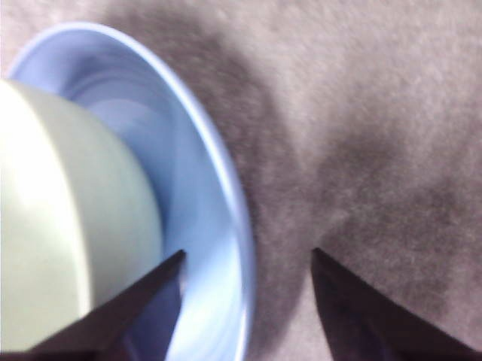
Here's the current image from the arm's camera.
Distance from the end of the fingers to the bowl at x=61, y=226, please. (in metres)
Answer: around 0.110 metres
